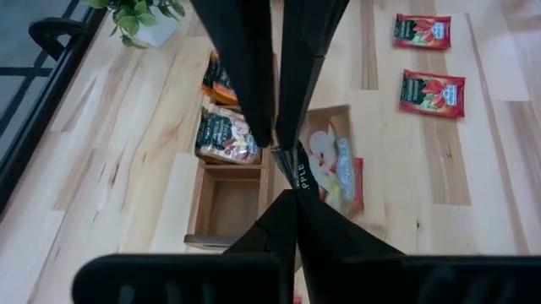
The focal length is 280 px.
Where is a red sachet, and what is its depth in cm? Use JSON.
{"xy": [421, 30], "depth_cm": 39.3}
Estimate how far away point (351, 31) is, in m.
0.416
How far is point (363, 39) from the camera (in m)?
0.407
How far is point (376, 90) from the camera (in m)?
0.366
